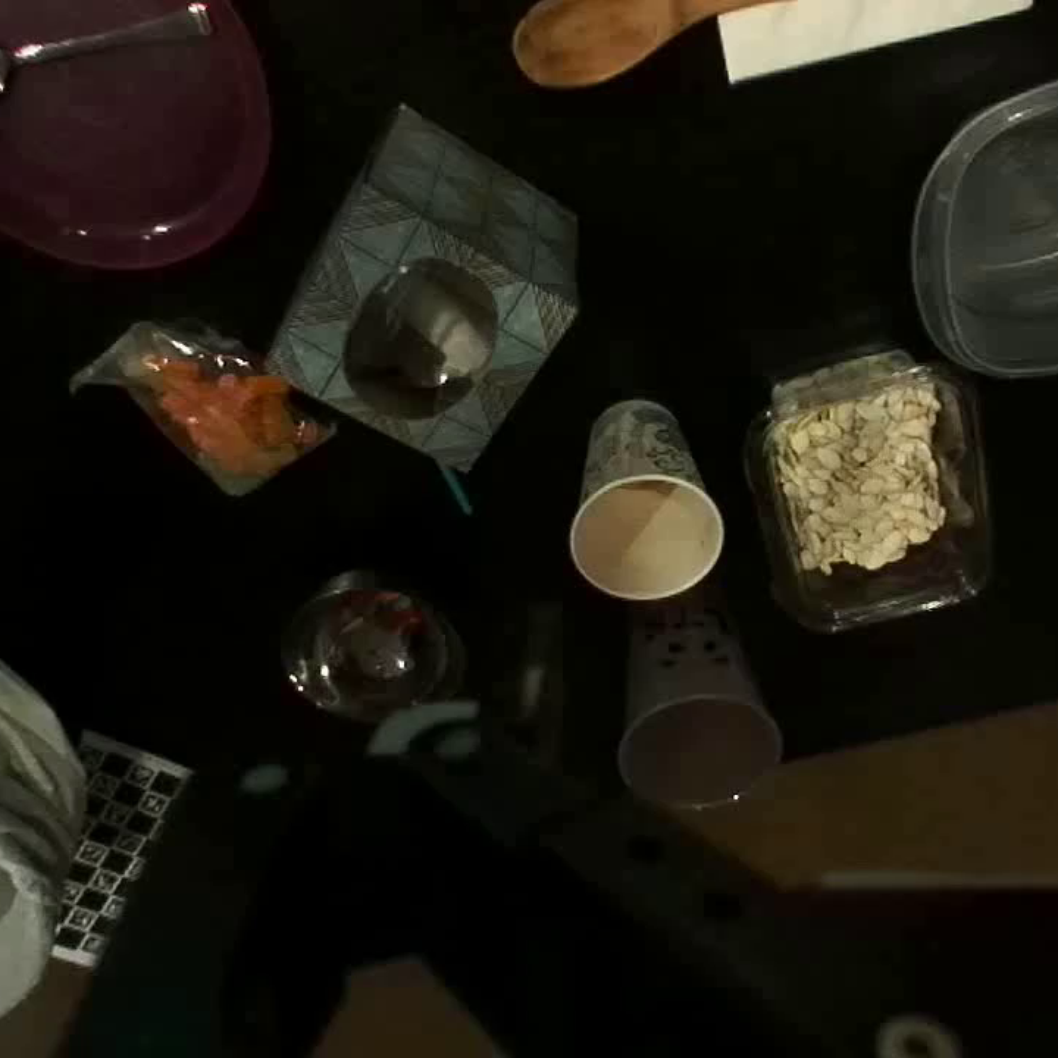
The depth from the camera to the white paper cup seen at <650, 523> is 639 mm.
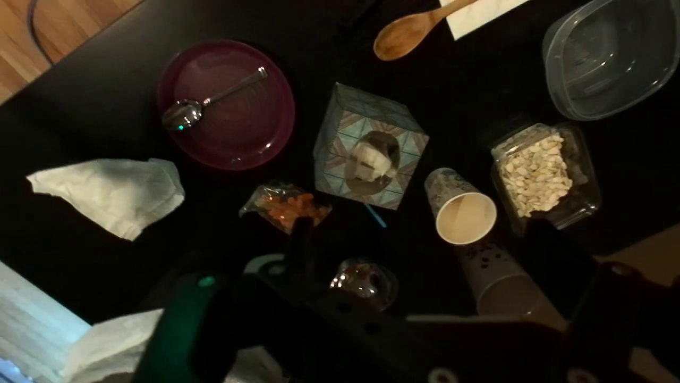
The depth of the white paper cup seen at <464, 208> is 580 mm.
